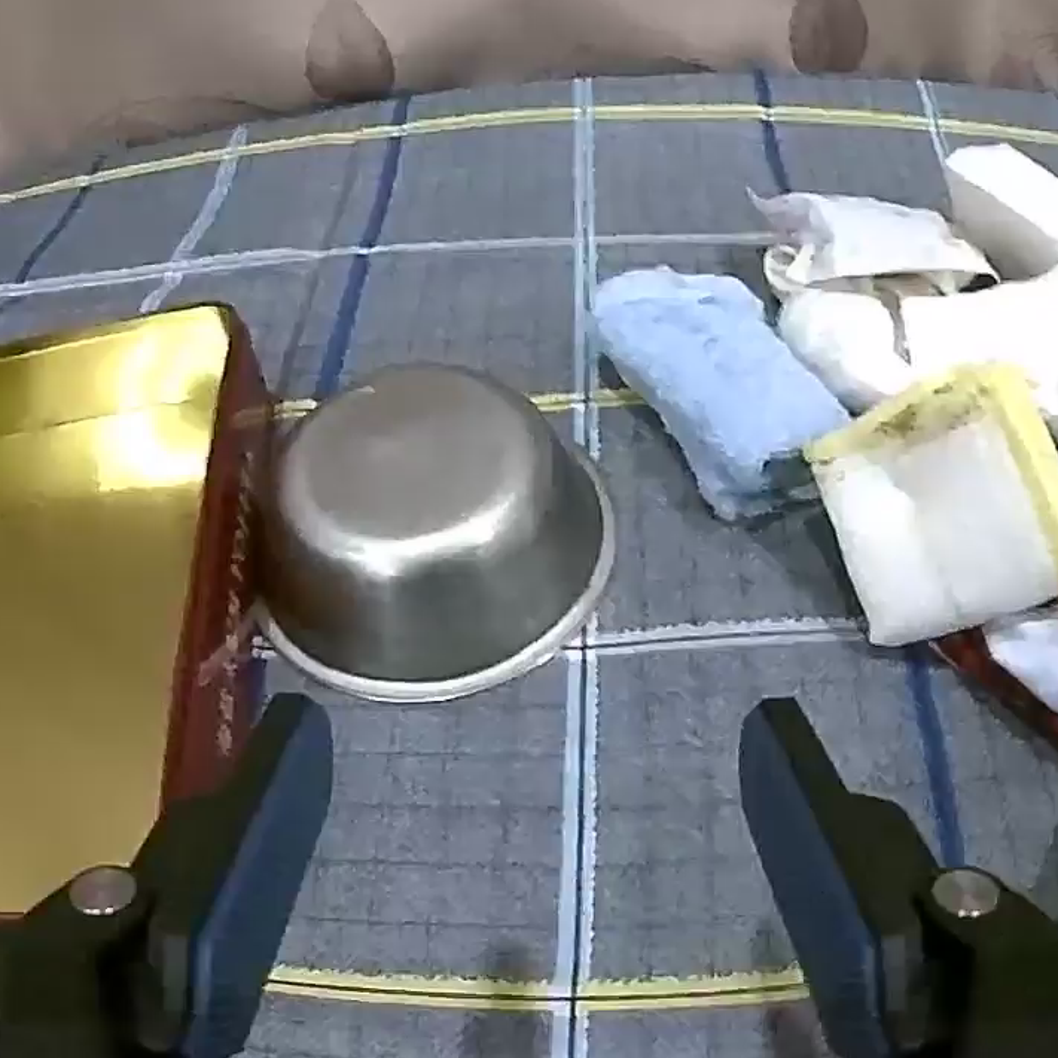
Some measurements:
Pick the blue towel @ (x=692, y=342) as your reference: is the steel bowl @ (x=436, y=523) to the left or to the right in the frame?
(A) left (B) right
A
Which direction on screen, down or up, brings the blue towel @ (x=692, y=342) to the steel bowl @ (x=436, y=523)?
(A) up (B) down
B
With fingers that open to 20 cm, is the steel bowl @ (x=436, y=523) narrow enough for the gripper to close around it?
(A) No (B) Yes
B
